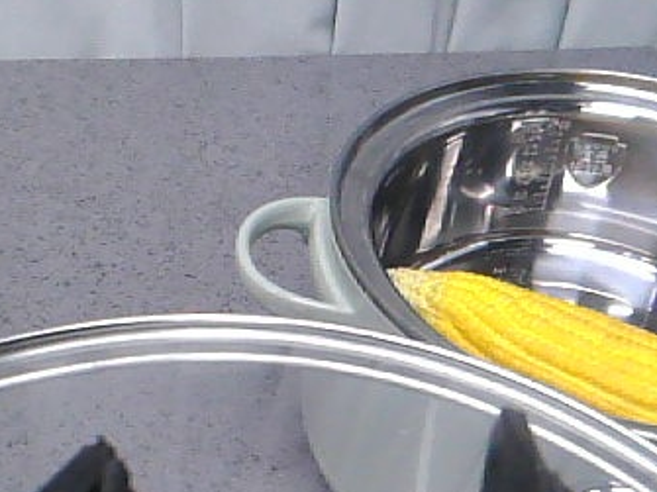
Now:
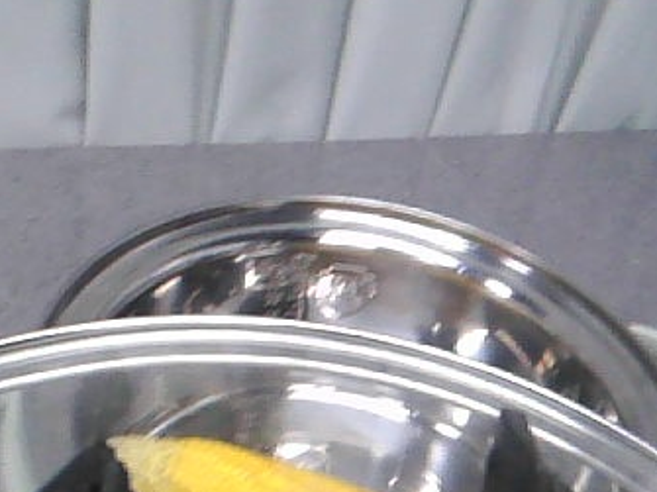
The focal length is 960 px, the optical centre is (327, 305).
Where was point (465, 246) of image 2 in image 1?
out of view
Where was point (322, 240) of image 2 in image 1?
[578, 108]
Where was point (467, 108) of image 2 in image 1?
out of view
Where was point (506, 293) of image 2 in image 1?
out of view
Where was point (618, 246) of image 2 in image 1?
out of view
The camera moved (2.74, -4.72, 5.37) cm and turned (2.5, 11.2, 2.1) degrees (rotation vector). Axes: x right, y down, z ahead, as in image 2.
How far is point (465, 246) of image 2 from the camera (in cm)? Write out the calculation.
Same point in image 1: out of view, so can't triangulate
Depth by eye: about 42.2 cm
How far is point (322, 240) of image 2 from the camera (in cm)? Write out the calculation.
Same point in image 1: (578, 108)
Lens distortion: small
Corrected for the turn = (578, 108) rotated by (-2.5, -11.2, -2.1) degrees = (377, 151)
Shift in y = 151 - 240 = -89 px
Pixels from centre = 151 - 305 = -154 px
Depth = (focal length * move down - pixels from centre * move ahead) / shift = (960 * (-4.72) - (-154) * 5.37) / (-89) = (-4531.2 - (-826.98)) / (-89) = -3704.22 / (-89) = 41.6 cm
